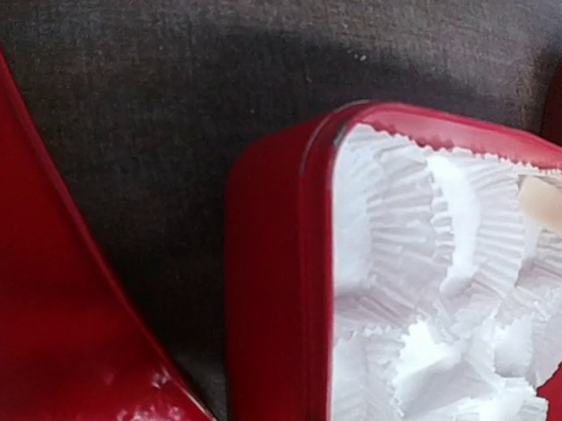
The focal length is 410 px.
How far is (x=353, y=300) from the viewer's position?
130mm

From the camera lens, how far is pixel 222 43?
0.13 meters

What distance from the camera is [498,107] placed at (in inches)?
7.93

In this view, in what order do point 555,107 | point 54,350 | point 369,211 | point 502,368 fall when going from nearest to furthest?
point 54,350
point 369,211
point 502,368
point 555,107

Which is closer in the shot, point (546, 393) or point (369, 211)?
point (369, 211)

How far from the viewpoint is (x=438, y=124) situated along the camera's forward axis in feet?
0.40

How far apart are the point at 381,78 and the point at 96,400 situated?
0.523 ft

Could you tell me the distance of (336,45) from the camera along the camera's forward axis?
15.2 centimetres

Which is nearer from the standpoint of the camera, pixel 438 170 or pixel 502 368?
pixel 438 170

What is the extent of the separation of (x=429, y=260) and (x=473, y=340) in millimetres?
55

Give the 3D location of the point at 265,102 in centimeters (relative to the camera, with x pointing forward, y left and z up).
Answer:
(13.9, 0.6, 3.7)

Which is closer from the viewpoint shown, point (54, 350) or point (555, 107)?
point (54, 350)

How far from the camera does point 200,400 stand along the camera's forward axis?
0.407ft

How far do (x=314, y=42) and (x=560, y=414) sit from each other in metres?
0.22

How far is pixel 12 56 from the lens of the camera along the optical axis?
3.99 inches

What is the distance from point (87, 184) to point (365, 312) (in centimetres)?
9.6

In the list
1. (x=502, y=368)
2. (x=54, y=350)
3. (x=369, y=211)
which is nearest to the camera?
(x=54, y=350)

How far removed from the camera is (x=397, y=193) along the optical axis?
13.1 cm

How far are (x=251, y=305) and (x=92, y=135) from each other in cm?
6.9

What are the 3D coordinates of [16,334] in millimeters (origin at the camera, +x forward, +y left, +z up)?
(101, 79, -35)

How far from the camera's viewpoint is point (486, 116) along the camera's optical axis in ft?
0.64

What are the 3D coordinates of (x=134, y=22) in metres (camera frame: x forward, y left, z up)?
(0.118, 0.048, 0.060)

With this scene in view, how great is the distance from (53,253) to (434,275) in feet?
0.40
